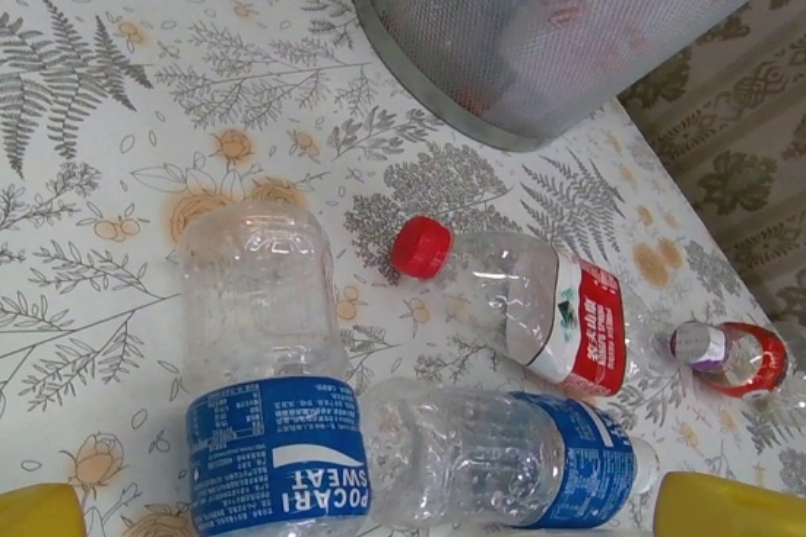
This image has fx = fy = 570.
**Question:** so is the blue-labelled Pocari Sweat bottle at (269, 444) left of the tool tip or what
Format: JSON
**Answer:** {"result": true}

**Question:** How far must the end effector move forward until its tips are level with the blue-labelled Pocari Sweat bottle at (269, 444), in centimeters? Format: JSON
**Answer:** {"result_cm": 7.3}

